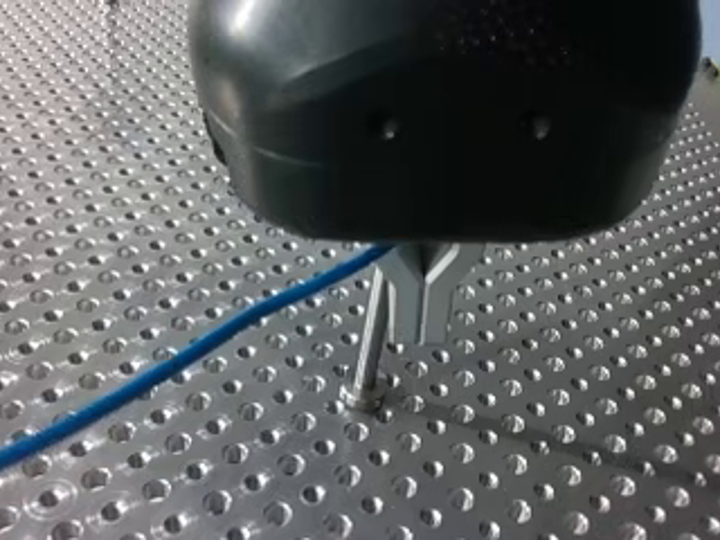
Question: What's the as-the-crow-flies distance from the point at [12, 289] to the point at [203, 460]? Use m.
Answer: It's about 0.123 m.

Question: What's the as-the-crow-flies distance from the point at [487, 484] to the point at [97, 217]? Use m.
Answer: It's about 0.225 m.

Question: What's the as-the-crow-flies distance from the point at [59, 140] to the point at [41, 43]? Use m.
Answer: It's about 0.154 m.

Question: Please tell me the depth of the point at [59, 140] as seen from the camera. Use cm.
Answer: The depth is 39.6 cm.

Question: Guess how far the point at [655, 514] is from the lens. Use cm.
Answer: Depth: 24.3 cm.

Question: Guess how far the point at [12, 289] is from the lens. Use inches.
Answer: Roughly 11.5 in from the viewpoint.

